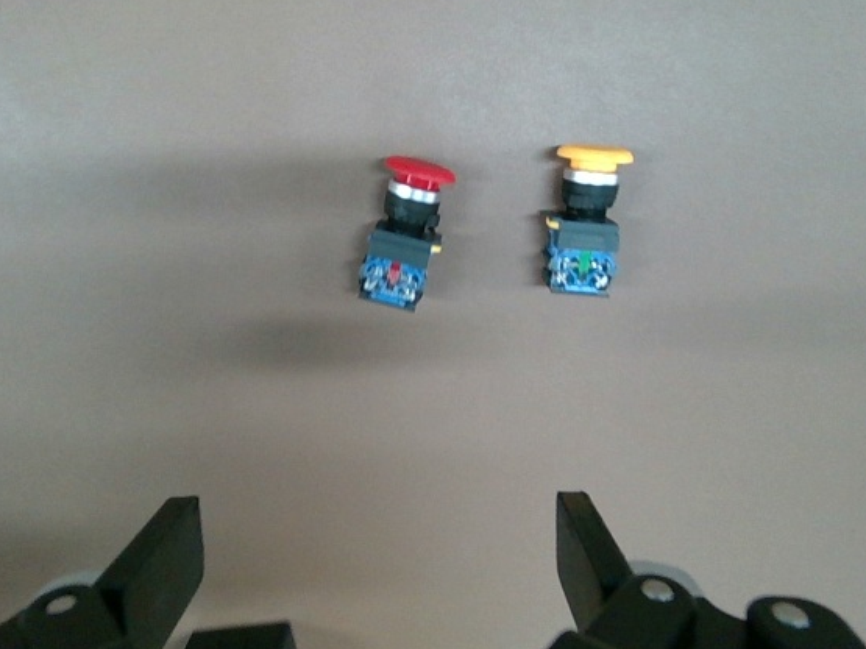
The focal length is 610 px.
The alignment correction needed for the red-capped button in the end effector's frame is 13 millimeters right and 99 millimeters up.
Moving straight along its axis, the tool tip reaches the level of the red-capped button after 155 millimeters.
